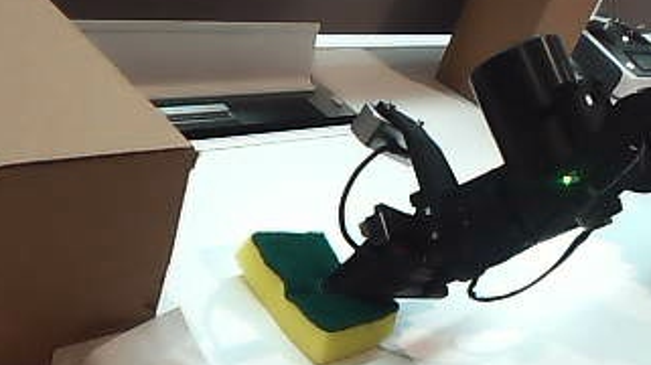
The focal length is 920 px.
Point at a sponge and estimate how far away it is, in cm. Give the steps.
Position in the image: (331, 329)
Endpoints: (255, 233), (369, 348)
Size in the image = sqrt((369 - 255)^2 + (348 - 233)^2) = 162 px
Real size ≈ 11.3 cm
Distance from the camera = focal length * real size / size in the image = 920 * 11.3 / 162 = 64.2 cm
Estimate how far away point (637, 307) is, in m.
0.836
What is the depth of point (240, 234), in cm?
68.6
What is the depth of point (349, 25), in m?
1.022
